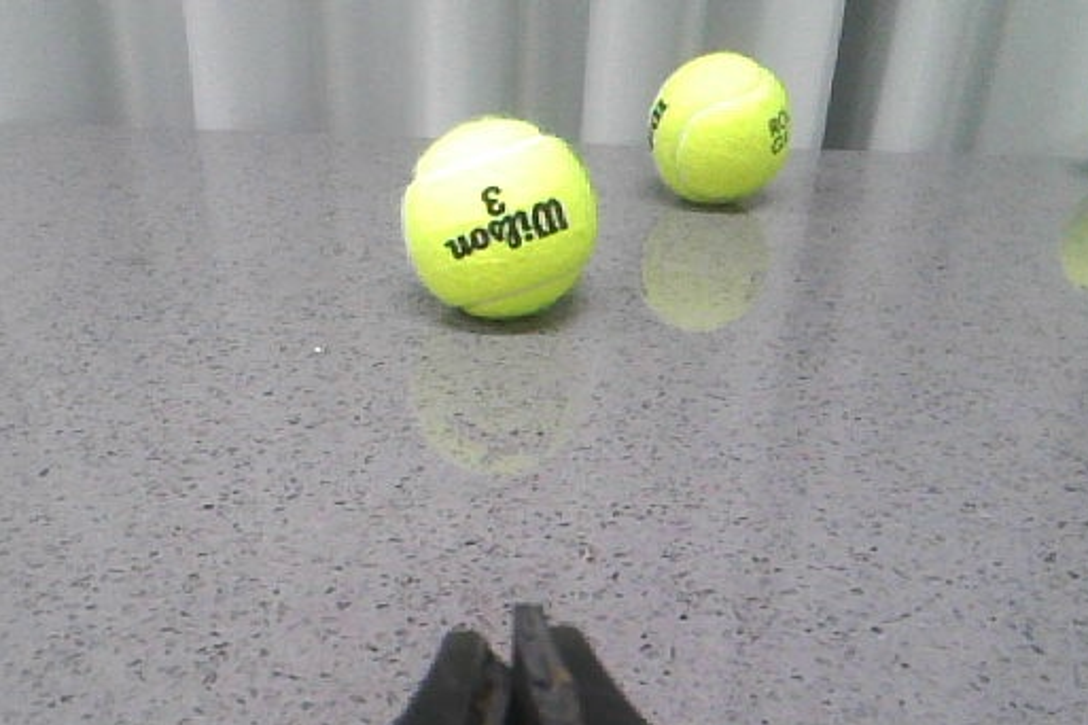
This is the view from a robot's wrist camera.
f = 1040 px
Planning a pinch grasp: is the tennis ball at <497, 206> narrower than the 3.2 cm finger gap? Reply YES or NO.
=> NO.
